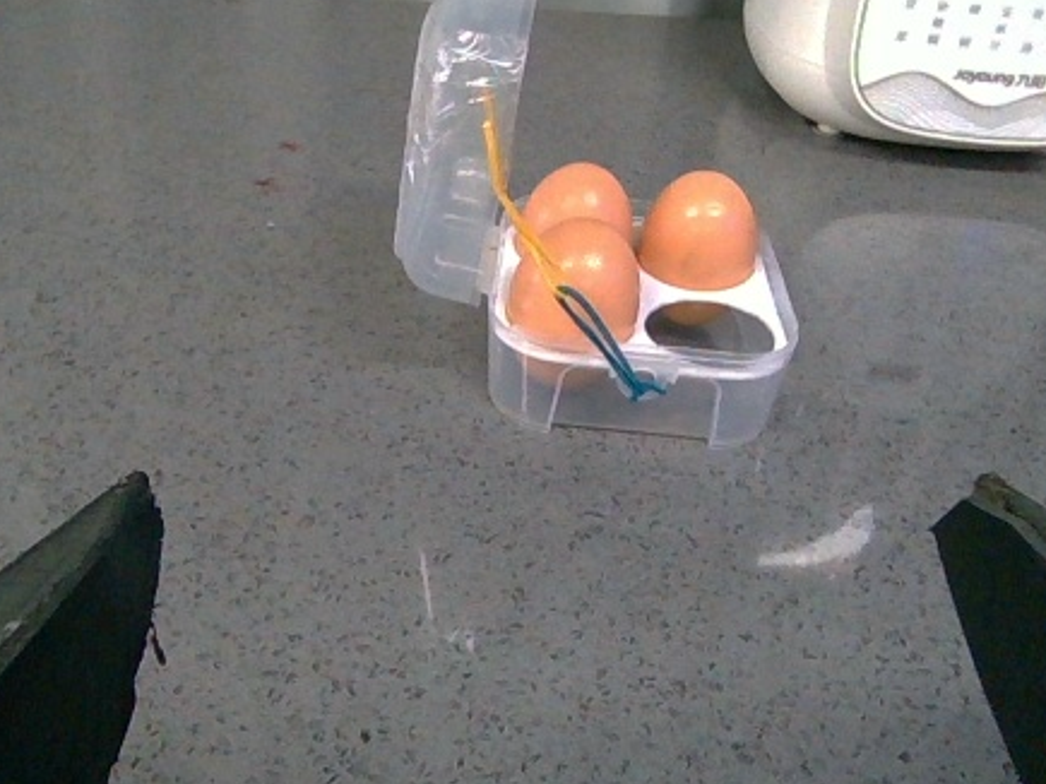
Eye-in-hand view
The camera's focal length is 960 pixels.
Query: Does the top egg @ (x=698, y=232) stretch wider than 0.02 m?
Options: No | Yes
Result: Yes
